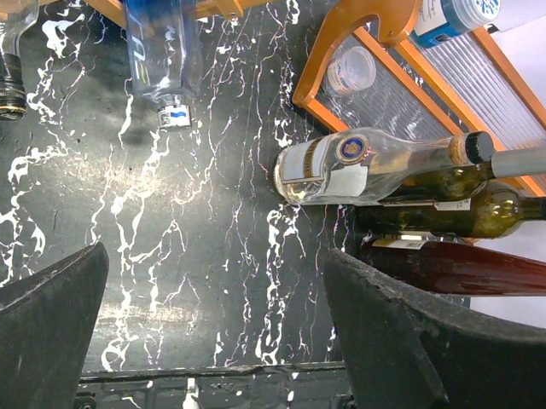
Operator: If horizontal pixel positions are counted from the image's left edge, is the black cap at (5, 97)'s value smaller or larger than the gripper's?
Robot: smaller
Operator: If the green bottle at (485, 216) were moved slightly leftward in the frame, would it get farther from the black cap at (5, 97) in the image?
Robot: no
Operator: Comparing closeness to the camera, which of these claims is accurate: the black cap at (5, 97) is nearer or the green bottle at (485, 216) is nearer?
Robot: the black cap is nearer
Operator: Reading the objects left to right like words in a sentence, does the wine bottle at (346, 168) come before or after the green bottle at (485, 216)?
Robot: before
Operator: In pixel coordinates where y counts downward from the top row, which of the black cap at (5, 97) or the green bottle at (485, 216) has the larger y value?
Robot: the green bottle
